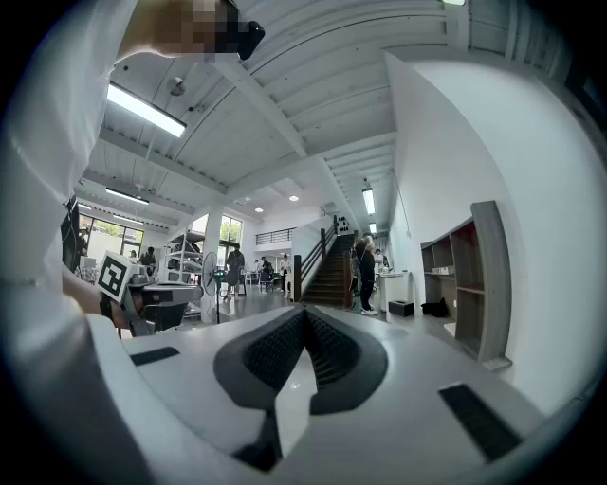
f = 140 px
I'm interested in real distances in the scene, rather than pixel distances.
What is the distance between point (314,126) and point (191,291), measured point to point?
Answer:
It comes to 2.14 m.
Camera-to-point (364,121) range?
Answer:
Around 1.47 m.
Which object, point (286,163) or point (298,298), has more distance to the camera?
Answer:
Point (298,298) is the farther one.
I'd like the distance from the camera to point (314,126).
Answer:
Maybe 1.61 m.
